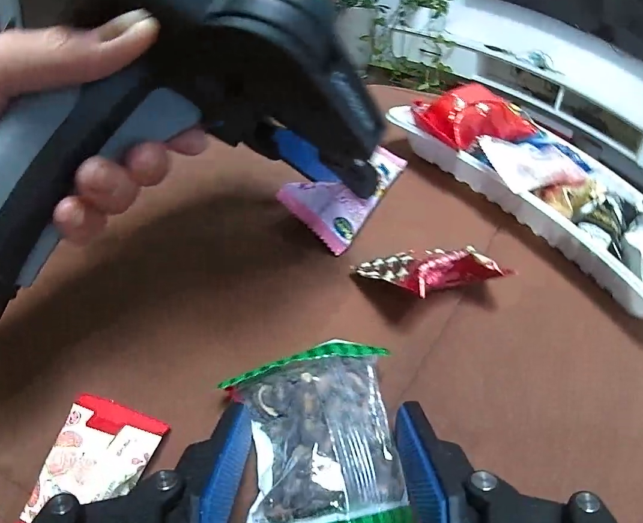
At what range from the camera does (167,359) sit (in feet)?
0.496

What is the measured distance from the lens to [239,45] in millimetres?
91

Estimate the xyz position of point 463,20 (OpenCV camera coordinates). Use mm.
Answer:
(884, -1590, 1863)

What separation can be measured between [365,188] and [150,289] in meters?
0.128

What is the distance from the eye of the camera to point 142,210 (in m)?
0.236

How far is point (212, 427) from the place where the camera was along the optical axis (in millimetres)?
129

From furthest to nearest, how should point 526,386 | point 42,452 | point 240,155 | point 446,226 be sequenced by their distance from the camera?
point 240,155 → point 446,226 → point 526,386 → point 42,452

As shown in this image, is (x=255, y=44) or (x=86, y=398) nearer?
(x=255, y=44)

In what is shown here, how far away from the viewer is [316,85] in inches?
4.07

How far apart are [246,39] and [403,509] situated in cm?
14.8

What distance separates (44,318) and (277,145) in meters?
0.162

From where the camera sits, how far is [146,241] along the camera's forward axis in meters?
0.212

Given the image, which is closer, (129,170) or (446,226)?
(129,170)

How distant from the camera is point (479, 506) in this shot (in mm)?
63

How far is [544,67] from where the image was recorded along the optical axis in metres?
1.636

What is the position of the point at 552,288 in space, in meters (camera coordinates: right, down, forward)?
(0.150, 0.012, 0.205)

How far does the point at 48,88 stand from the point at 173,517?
0.401 feet
